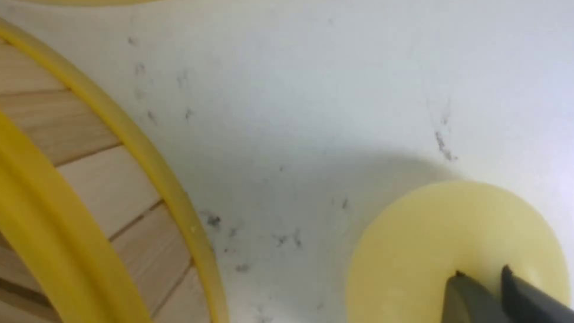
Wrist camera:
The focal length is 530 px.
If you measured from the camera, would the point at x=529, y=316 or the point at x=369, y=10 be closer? the point at x=529, y=316
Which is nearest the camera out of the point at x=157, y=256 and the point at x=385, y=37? the point at x=157, y=256
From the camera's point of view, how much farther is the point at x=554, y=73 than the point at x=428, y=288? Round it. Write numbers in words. one inch
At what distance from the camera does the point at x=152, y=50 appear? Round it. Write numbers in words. six inches
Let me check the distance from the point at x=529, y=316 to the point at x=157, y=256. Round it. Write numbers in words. three inches
